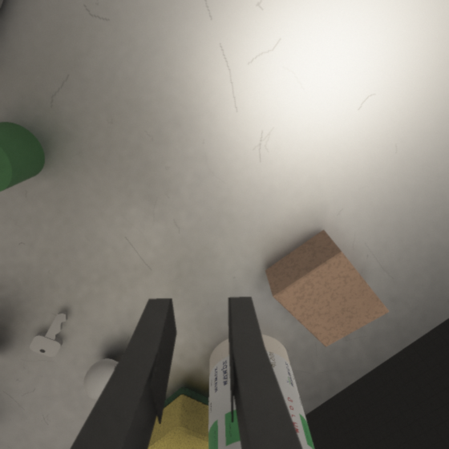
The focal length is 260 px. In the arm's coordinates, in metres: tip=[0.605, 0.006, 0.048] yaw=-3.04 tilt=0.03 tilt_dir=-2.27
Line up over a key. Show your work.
Key: at (50, 338)
Spot straight below the gripper: (205, 246)
Error right in the image ≈ -0.119 m
Error up in the image ≈ -0.074 m
Image right, in the arm's axes = (cos(yaw), sin(yaw)) = (cos(-3.04), sin(-3.04)) = (-0.995, -0.101)
Image up, in the arm's axes = (-sin(yaw), cos(yaw)) = (0.101, -0.995)
Move = error right * image right + error up * image up = -0.119 * (-0.995, -0.101) + (-0.074) * (0.101, -0.995) = (0.111, 0.086) m
New position = tip + move = (0.605, 0.006) + (0.111, 0.086) = (0.716, 0.092) m
Distance to move = sqrt(0.111^2 + 0.086^2) = 0.140 m
Lined up to begin with (within 0.02 m)? 0.140 >= 0.02, so no
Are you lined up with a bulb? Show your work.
Bulb: at (99, 377)
Spot straight below the gripper: (205, 246)
Error right in the image ≈ -0.081 m
Error up in the image ≈ -0.096 m
Image right, in the arm's axes = (cos(yaw), sin(yaw)) = (cos(-3.04), sin(-3.04)) = (-0.995, -0.101)
Image up, in the arm's axes = (-sin(yaw), cos(yaw)) = (0.101, -0.995)
Move = error right * image right + error up * image up = -0.081 * (-0.995, -0.101) + (-0.096) * (0.101, -0.995) = (0.071, 0.104) m
New position = tip + move = (0.605, 0.006) + (0.071, 0.104) = (0.676, 0.110) m
Distance to move = sqrt(0.071^2 + 0.104^2) = 0.126 m
Lined up (within 0.02 m)? 0.126 >= 0.02, so no
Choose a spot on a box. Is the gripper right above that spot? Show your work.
Box: at (324, 290)
Spot straight below the gripper: (205, 246)
Error right in the image ≈ 0.070 m
Error up in the image ≈ -0.015 m
Image right, in the arm's axes = (cos(yaw), sin(yaw)) = (cos(-3.04), sin(-3.04)) = (-0.995, -0.101)
Image up, in the arm's axes = (-sin(yaw), cos(yaw)) = (0.101, -0.995)
Move = error right * image right + error up * image up = 0.070 * (-0.995, -0.101) + (-0.015) * (0.101, -0.995) = (-0.071, 0.008) m
New position = tip + move = (0.605, 0.006) + (-0.071, 0.008) = (0.534, 0.014) m
Distance to move = sqrt((-0.071)^2 + 0.008^2) = 0.071 m
Lined up (within 0.02 m)? 0.071 >= 0.02, so no
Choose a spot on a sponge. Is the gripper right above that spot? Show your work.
Sponge: at (183, 422)
Spot straight below the gripper: (205, 246)
Error right in the image ≈ -0.023 m
Error up in the image ≈ -0.144 m
Image right, in the arm's axes = (cos(yaw), sin(yaw)) = (cos(-3.04), sin(-3.04)) = (-0.995, -0.101)
Image up, in the arm's axes = (-sin(yaw), cos(yaw)) = (0.101, -0.995)
Move = error right * image right + error up * image up = -0.023 * (-0.995, -0.101) + (-0.144) * (0.101, -0.995) = (0.008, 0.146) m
New position = tip + move = (0.605, 0.006) + (0.008, 0.146) = (0.613, 0.152) m
Distance to move = sqrt(0.008^2 + 0.146^2) = 0.146 m
Lined up (within 0.02 m)? 0.146 >= 0.02, so no
